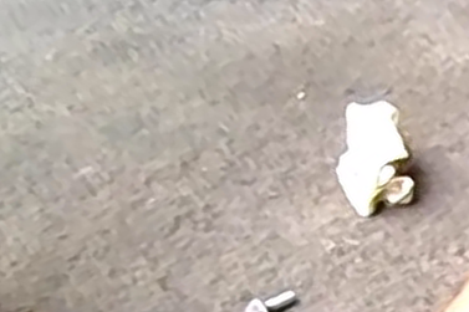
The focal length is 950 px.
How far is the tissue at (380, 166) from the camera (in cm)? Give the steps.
Opposite edges: (373, 101), (373, 216)
Real size ≈ 8.2 cm
Apparent size = 216 - 101 = 115 px
Distance from the camera = focal length * real size / apparent size = 950 * 8.2 / 115 = 67.7 cm
